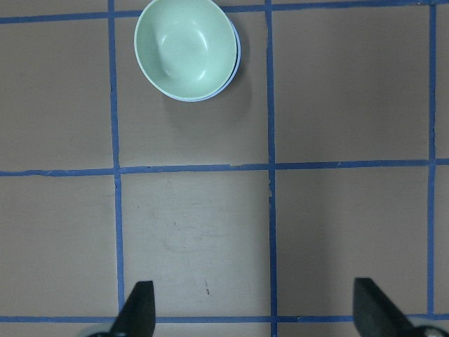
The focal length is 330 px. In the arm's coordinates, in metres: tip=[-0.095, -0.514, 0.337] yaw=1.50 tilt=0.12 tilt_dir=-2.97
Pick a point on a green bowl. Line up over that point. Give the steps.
Green bowl: pixel (184, 38)
Going straight down, the gripper lands at: (243, 207)
Error right in the picture ≈ -0.082 m
Error up in the picture ≈ 0.256 m
Picture right, in the arm's axes = (cos(yaw), sin(yaw)) = (cos(1.50), sin(1.50)) = (0.071, 0.997)
Picture up, in the arm's axes = (-sin(yaw), cos(yaw)) = (-0.997, 0.071)
Move = error right × picture right + error up × picture up = -0.082 × (0.071, 0.997) + 0.256 × (-0.997, 0.071) = (-0.261, -0.064) m
New position = tip + move = (-0.095, -0.514) + (-0.261, -0.064) = (-0.356, -0.578) m
Length of the move = √((-0.261)² + (-0.064)²) = 0.269 m
Lined up before moving (within 0.02 m)? 0.269 ≥ 0.02, so no
